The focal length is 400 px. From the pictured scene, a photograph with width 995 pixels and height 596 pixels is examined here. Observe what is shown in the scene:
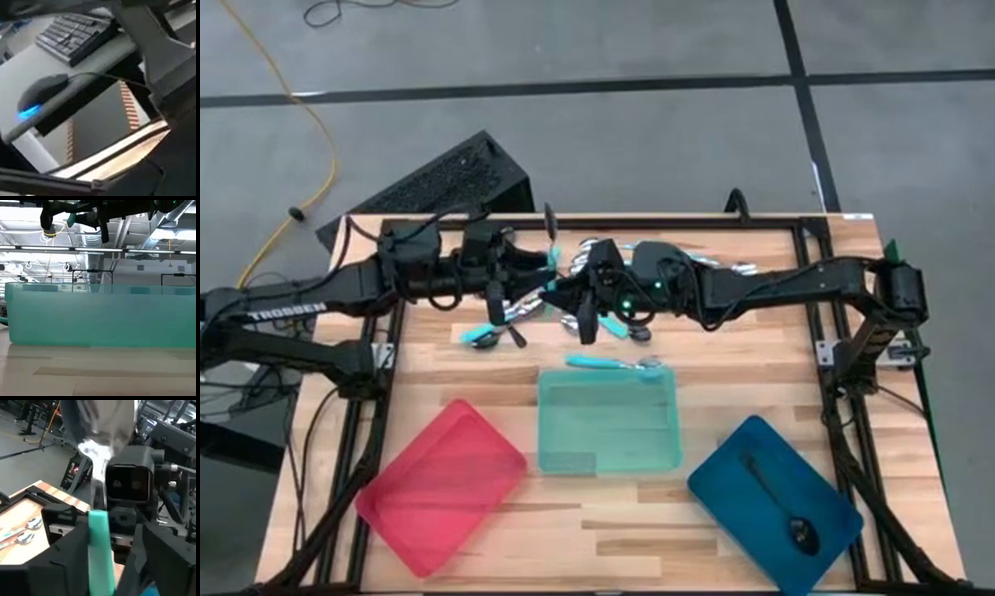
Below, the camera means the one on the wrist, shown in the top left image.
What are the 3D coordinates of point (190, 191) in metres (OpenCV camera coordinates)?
(0.015, 0.016, 0.066)

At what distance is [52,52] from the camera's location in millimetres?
1084

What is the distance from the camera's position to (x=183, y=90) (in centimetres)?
46.0

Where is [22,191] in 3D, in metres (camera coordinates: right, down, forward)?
(-0.088, 0.116, 0.551)

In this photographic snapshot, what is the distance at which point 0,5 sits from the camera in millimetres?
129

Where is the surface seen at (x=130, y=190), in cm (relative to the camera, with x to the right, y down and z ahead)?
(0.5, 1.5, 6.5)

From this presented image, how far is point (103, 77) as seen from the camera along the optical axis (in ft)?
2.87

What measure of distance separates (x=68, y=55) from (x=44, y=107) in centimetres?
16.4

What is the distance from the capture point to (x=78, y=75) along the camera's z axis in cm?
89.5

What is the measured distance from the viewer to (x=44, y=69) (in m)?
1.03

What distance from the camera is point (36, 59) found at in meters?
1.15

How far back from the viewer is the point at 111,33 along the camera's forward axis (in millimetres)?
973

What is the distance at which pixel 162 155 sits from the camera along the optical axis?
0.253 ft
